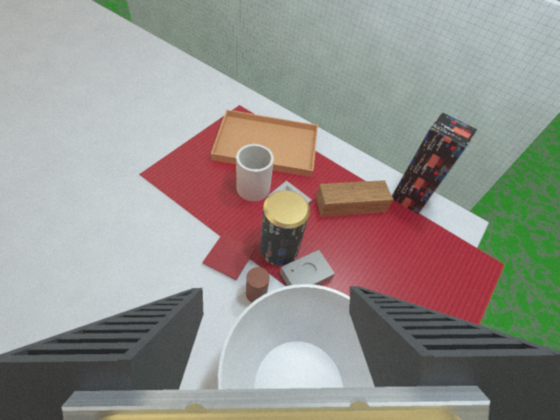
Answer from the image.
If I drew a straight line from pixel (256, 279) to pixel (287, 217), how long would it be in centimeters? 9.9 centimeters
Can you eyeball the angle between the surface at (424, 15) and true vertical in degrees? 0°
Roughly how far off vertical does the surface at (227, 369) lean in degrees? 14°
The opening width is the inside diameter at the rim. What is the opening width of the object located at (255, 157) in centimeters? 5.5 centimeters
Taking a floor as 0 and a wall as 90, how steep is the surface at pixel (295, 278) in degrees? 1°
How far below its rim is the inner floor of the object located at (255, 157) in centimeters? 8.1 centimeters
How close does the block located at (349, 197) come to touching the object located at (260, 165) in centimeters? 8.8 centimeters
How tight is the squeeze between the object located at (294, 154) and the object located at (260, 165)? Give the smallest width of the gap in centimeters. 2.1 centimeters
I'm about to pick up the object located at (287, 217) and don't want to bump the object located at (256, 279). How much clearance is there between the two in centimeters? 3.7 centimeters
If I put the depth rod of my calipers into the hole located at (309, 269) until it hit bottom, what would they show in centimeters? 0.4 centimeters
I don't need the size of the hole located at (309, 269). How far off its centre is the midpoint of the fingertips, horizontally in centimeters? 20.9 centimeters
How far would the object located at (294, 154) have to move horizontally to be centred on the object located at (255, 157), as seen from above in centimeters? 12.0 centimeters
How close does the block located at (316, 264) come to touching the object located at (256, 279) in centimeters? 3.3 centimeters
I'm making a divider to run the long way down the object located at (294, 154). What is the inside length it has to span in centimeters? 19.5 centimeters
